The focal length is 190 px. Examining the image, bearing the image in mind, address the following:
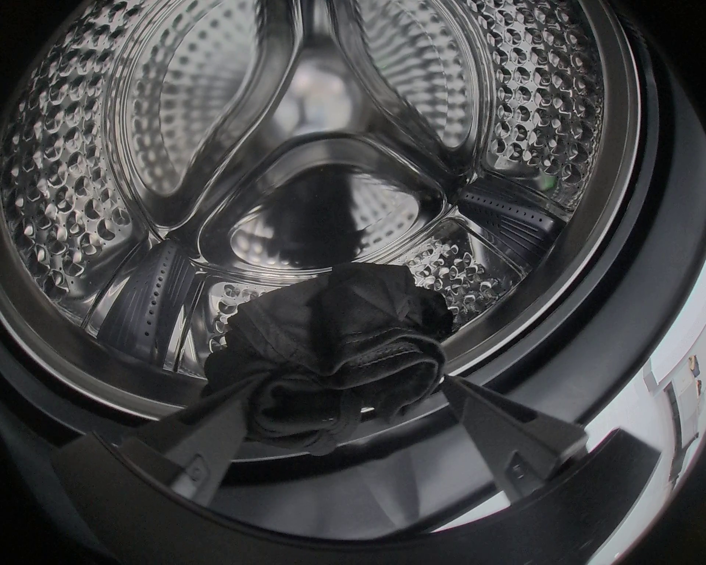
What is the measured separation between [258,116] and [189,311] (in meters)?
0.224

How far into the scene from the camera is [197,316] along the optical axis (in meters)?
0.188

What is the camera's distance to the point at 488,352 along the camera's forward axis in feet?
0.336

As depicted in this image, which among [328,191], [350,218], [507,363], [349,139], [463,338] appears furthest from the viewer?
[350,218]

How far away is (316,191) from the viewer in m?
0.223

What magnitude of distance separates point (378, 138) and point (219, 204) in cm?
20.3

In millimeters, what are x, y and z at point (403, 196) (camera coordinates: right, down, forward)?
(77, -130, 268)

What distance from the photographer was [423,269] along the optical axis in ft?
0.950

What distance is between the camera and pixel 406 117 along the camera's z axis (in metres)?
0.178

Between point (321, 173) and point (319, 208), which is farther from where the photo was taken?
point (319, 208)

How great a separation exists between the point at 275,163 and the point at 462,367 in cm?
24.6

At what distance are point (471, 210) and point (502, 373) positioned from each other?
9.19 inches

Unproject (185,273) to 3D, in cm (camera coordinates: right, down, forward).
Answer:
(-20.5, -1.1, 18.9)

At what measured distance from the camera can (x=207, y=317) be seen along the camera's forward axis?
0.199m

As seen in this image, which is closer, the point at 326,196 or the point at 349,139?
the point at 349,139

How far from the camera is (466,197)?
0.759 ft

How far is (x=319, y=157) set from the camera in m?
0.185

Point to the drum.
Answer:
(183, 147)
